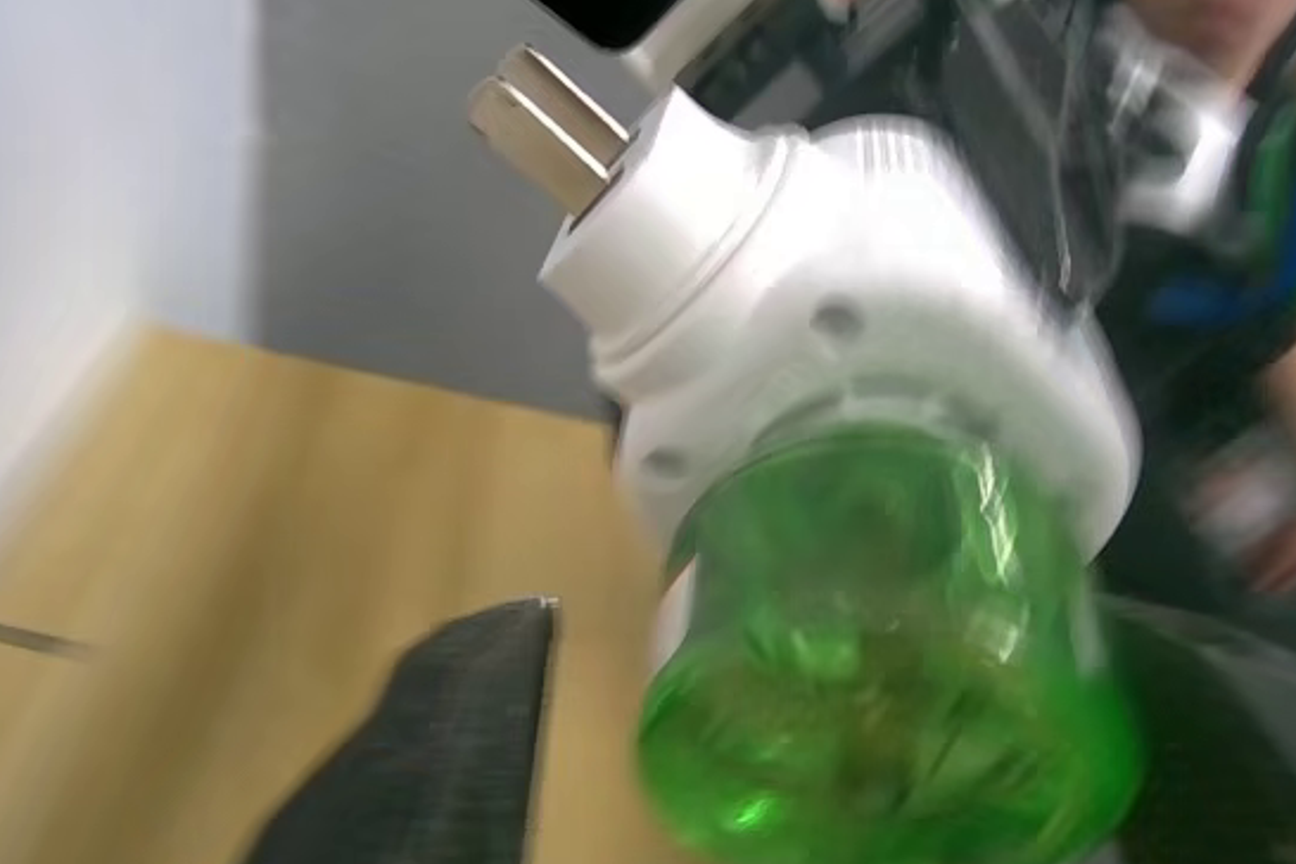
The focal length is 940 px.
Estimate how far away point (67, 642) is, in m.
0.350
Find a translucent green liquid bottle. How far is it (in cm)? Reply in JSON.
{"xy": [884, 725], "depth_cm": 7.5}
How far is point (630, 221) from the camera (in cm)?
9.2
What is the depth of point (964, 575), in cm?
7.4
